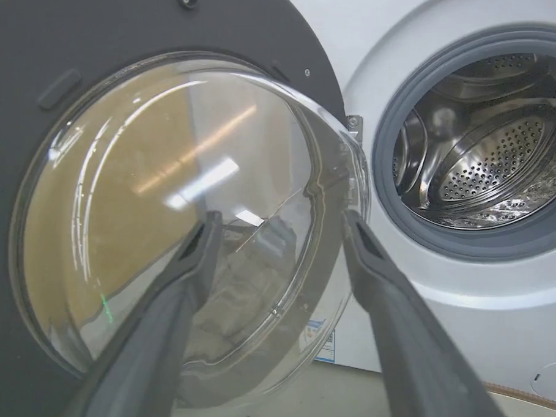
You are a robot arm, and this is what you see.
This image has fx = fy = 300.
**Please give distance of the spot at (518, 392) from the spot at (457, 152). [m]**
approx. 0.534m

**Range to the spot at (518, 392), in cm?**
approx. 42.2cm

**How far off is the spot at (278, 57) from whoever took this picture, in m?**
approx. 0.271m

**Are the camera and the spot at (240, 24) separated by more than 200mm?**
yes

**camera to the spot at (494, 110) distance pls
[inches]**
approx. 26.7in

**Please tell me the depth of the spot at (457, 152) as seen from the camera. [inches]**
approx. 29.1in

